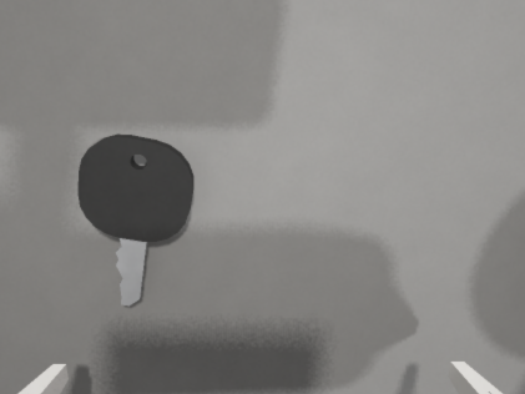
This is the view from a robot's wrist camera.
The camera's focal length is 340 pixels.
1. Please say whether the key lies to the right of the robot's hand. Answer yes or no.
no
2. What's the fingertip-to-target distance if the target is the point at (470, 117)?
Something like 0.087 m.
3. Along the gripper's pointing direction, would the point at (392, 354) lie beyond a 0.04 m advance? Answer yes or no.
no
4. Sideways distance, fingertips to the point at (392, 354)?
Something like 0.045 m right.
